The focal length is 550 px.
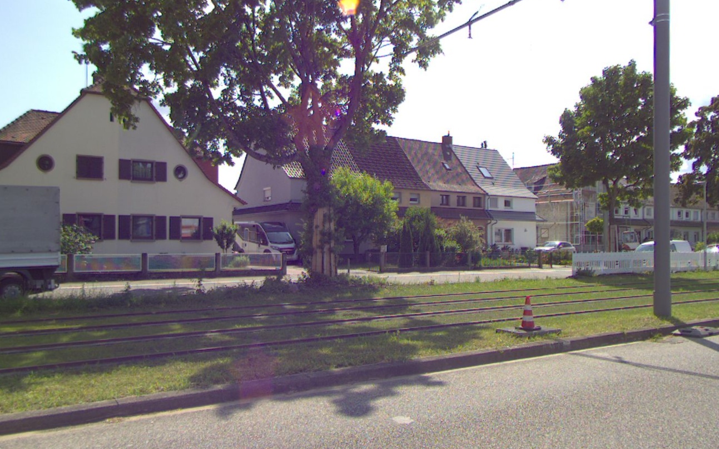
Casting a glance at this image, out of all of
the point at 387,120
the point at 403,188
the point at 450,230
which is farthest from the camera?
the point at 403,188

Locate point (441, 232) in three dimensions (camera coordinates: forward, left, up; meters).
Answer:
(34.25, -4.99, -0.47)

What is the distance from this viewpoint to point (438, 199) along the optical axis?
150ft

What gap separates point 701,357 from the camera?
25.1ft

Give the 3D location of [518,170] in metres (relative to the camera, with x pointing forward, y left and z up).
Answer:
(63.36, -17.59, 5.82)

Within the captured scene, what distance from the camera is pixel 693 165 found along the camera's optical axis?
133ft

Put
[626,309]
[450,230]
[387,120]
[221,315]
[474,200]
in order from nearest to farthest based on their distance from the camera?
[221,315]
[626,309]
[387,120]
[450,230]
[474,200]

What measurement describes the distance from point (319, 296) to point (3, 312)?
7.11 meters

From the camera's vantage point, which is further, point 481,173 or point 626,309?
point 481,173

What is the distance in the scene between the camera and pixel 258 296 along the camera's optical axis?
45.6 feet

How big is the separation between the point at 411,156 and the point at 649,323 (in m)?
38.2

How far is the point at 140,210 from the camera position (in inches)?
1080

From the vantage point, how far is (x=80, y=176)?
25679mm

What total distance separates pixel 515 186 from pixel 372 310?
1691 inches

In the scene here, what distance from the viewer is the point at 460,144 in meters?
53.2

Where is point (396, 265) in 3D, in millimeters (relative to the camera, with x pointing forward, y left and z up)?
(29731, -1933, -2104)

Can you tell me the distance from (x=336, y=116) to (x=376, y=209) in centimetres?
1543

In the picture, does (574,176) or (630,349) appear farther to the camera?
(574,176)

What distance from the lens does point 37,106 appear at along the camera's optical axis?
1107 inches

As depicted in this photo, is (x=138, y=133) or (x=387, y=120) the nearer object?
(x=387, y=120)

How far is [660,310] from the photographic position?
1138cm

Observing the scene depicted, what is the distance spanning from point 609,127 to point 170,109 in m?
22.4

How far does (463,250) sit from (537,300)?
18674 mm
